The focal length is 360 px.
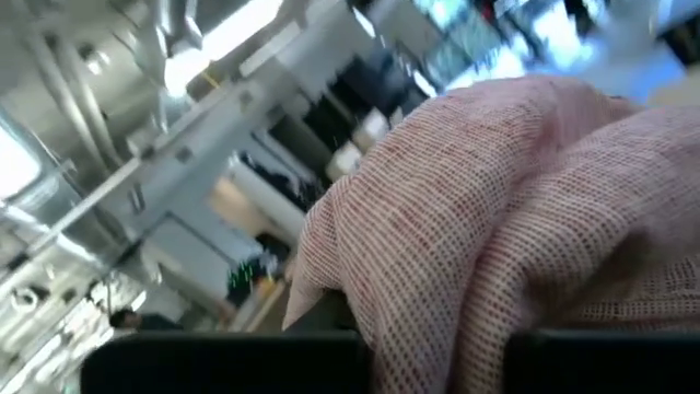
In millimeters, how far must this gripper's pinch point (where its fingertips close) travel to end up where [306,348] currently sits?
76

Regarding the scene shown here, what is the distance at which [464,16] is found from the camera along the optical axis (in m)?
4.490

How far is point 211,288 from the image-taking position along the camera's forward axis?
11.731 feet

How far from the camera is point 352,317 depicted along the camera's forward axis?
0.207ft

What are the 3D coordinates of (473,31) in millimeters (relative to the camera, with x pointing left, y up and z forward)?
(-1540, 2180, 4525)

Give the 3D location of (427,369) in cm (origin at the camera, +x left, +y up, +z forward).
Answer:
(-1.2, -2.7, 5.7)

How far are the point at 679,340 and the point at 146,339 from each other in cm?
5.3

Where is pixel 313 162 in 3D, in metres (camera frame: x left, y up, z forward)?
(0.445, 0.427, 3.959)

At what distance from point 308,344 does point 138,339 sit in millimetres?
17

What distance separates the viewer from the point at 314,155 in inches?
155.63

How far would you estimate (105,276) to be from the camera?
3.437 m

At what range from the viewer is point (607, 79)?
9.444 feet

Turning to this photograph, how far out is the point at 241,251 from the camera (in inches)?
145.68

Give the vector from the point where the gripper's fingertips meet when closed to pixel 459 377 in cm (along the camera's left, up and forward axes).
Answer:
(-0.6, -0.8, -5.5)

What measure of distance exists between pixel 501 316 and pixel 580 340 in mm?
26

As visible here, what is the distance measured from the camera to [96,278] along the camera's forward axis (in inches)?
135.69

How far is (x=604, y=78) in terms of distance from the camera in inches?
115.41

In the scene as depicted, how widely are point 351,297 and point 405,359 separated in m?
0.015
